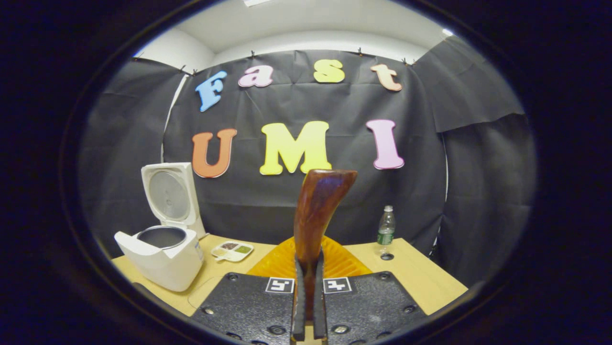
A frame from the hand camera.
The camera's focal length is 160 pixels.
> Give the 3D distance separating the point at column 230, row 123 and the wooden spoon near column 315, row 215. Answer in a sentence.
The vector from the point at column 230, row 123 to the wooden spoon near column 315, row 215 has a length of 887 millimetres.
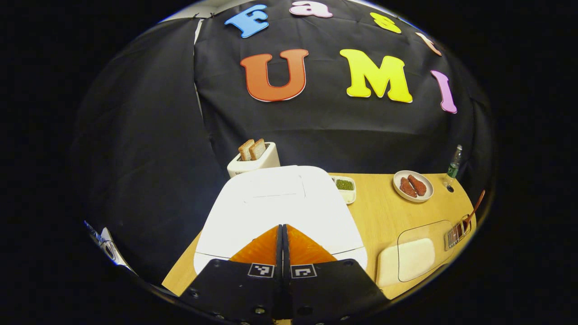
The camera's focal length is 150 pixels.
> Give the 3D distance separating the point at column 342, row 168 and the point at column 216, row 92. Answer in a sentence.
The vector from the point at column 342, row 168 to the point at column 216, row 92 has a length of 737 millimetres.
